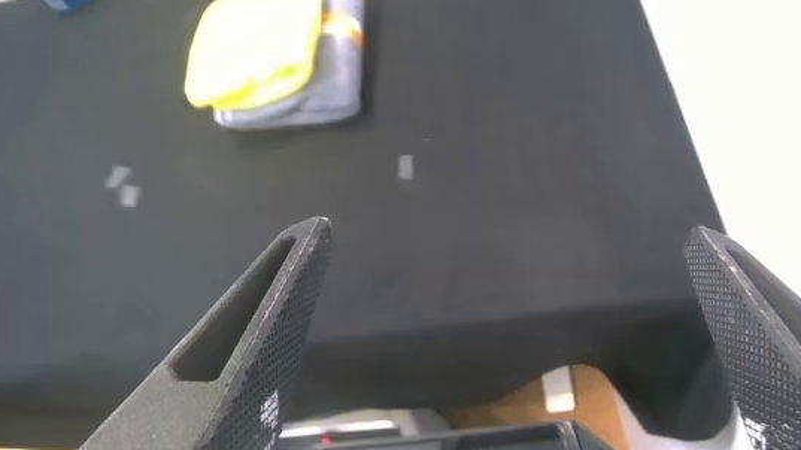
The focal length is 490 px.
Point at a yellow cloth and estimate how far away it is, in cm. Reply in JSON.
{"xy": [258, 26], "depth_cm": 52.0}
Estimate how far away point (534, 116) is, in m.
0.52
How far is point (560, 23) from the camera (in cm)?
57.5
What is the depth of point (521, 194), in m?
0.48
